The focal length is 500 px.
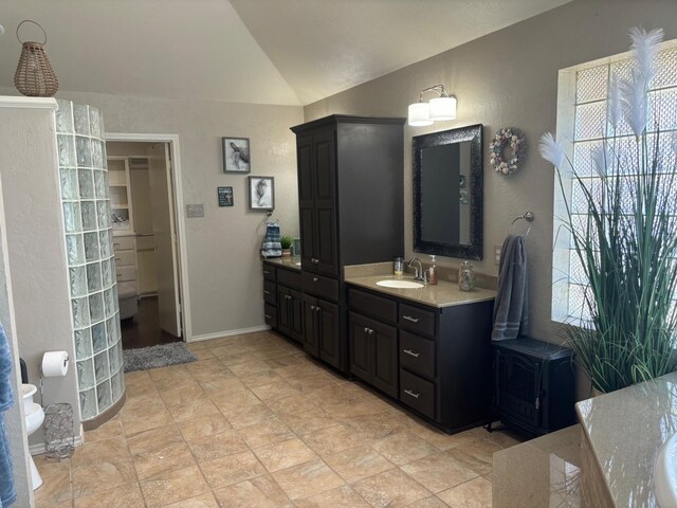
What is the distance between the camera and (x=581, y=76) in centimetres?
285

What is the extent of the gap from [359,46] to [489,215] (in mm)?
1774

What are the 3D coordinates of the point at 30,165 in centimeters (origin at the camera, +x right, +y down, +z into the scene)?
(-179, -51, 291)

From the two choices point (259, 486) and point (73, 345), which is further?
point (73, 345)

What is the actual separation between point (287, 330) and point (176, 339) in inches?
51.2

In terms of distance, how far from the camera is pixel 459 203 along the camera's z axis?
3.61 metres

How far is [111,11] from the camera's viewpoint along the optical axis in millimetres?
4000

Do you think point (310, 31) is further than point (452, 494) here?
Yes

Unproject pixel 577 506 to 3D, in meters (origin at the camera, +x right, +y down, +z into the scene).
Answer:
(0.80, 0.85, 1.69)

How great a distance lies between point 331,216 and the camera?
13.2 ft

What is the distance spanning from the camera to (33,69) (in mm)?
2920

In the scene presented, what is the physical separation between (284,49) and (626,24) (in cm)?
298

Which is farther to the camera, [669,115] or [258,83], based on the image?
[258,83]

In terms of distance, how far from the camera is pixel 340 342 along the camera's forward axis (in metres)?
4.07

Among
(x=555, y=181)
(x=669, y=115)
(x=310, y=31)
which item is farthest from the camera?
(x=310, y=31)

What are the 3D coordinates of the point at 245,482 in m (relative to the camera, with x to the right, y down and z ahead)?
(-0.50, 1.22, 2.69)

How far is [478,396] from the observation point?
3.20m

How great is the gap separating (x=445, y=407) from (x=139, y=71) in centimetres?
393

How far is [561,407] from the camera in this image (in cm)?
280

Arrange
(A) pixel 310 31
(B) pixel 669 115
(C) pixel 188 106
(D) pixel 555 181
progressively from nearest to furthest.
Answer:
1. (B) pixel 669 115
2. (D) pixel 555 181
3. (A) pixel 310 31
4. (C) pixel 188 106

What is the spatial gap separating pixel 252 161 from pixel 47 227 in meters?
2.71

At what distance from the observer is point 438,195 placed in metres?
3.79

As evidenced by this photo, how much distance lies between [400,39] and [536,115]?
129 centimetres
